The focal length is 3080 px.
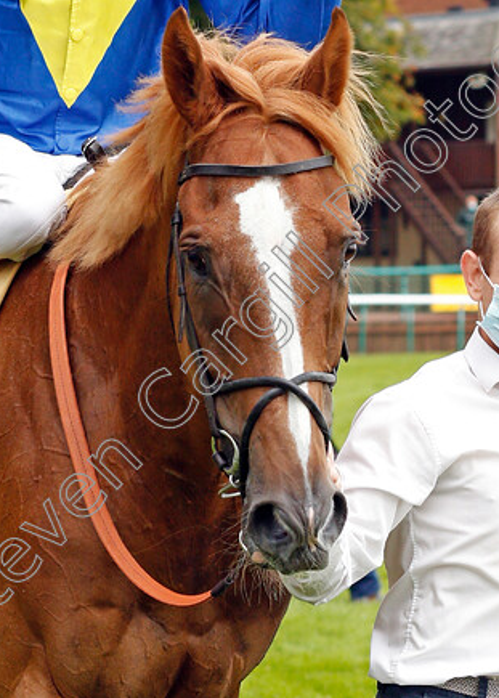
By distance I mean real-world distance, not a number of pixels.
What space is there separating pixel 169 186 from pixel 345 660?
841 centimetres

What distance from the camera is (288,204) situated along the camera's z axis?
493cm

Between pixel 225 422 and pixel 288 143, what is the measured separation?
0.54 metres

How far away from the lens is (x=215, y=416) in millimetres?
4910

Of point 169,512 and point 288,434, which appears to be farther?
point 169,512

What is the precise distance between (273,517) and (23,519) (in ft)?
4.29

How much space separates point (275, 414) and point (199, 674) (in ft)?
3.81

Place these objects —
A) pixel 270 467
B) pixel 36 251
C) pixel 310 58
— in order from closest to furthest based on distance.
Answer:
pixel 270 467 < pixel 310 58 < pixel 36 251

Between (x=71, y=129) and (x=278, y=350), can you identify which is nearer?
(x=278, y=350)

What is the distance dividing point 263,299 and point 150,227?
2.87 ft

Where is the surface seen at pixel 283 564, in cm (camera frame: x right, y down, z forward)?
(5, 31, 451)

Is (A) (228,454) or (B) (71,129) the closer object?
(A) (228,454)

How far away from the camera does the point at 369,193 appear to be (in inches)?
216

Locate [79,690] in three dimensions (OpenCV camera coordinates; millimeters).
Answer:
(-302, 607, 5496)

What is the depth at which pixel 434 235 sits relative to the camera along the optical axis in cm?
6290

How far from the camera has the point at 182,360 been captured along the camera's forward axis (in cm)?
540

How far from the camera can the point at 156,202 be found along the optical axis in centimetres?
550

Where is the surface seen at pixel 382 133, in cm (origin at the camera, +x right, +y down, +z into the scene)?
(28, -45, 647)

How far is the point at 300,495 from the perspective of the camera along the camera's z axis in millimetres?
4483

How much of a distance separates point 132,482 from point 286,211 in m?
0.92

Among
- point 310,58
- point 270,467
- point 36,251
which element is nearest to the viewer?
point 270,467

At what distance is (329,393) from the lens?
4867 mm

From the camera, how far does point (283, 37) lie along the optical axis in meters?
6.54
